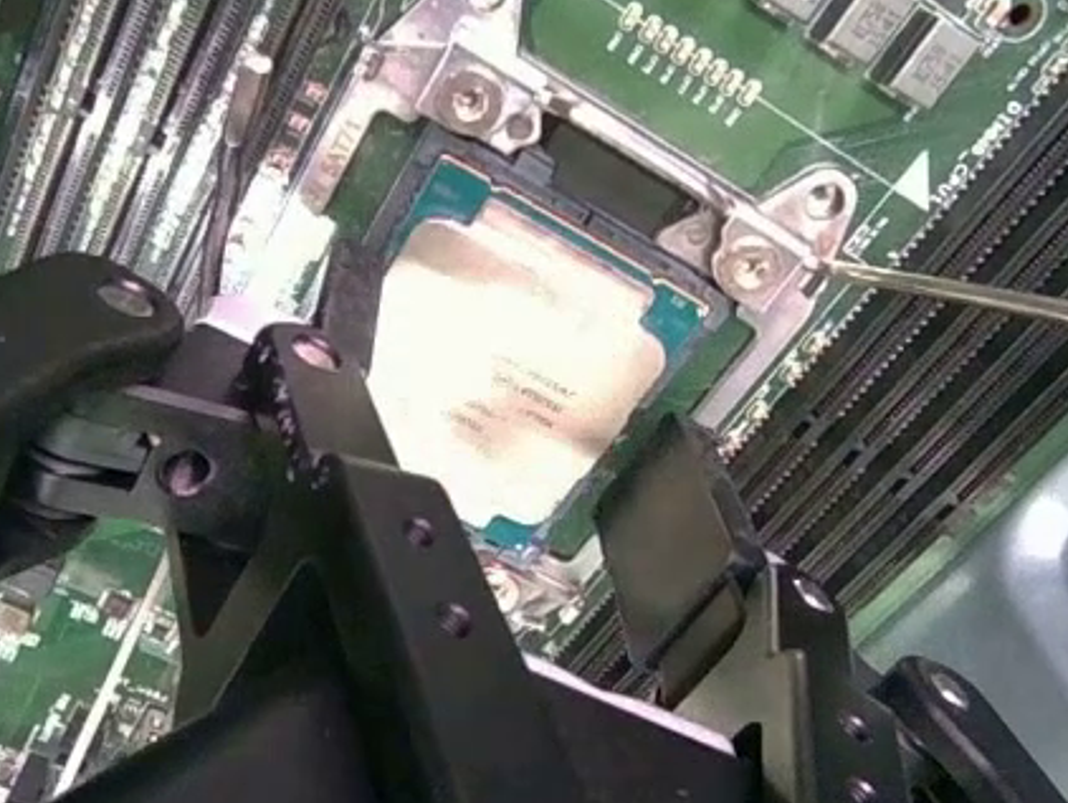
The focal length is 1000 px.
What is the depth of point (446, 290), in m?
0.145
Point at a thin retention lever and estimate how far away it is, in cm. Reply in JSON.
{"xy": [1056, 307], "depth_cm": 10.9}
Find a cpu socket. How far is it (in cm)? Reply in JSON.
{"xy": [628, 188], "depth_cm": 14.2}
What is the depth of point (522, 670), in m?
0.076
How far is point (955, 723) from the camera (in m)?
0.108
